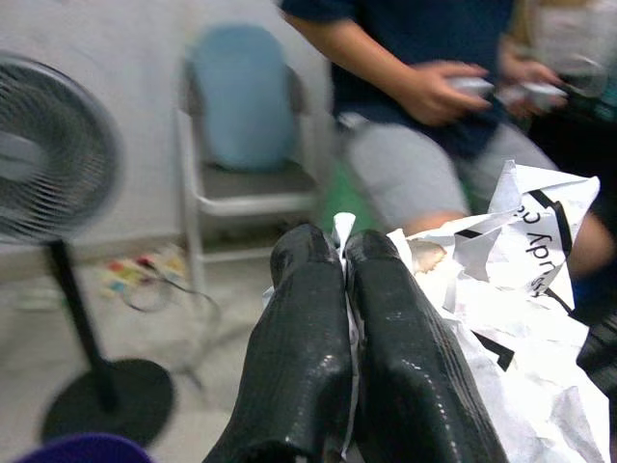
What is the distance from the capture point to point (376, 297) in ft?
0.218

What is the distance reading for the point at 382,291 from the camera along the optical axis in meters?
0.067

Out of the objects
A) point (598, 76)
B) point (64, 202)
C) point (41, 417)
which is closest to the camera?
point (64, 202)

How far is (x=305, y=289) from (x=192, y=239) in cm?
117.2

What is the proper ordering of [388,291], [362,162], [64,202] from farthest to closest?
[362,162] → [64,202] → [388,291]

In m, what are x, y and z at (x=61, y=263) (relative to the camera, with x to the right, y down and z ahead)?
(-0.456, 0.061, 0.727)

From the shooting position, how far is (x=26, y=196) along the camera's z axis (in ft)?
1.839

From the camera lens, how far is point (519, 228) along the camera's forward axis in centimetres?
11.5

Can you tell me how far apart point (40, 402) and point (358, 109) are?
979mm

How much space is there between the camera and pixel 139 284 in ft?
4.273

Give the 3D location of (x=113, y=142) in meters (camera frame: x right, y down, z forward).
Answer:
(-0.289, -0.132, 0.583)

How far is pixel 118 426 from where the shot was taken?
0.869 meters

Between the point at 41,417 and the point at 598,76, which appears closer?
the point at 41,417

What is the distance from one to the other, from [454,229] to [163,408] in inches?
38.28

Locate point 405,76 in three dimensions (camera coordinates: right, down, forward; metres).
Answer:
(0.167, -0.263, 0.668)

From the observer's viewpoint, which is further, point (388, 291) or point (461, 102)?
point (461, 102)

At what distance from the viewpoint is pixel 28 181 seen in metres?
0.546

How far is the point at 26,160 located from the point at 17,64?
0.406 feet

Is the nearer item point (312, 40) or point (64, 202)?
point (64, 202)

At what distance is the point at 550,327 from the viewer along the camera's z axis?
0.102m

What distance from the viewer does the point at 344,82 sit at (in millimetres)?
778

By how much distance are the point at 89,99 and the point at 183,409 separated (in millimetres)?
717
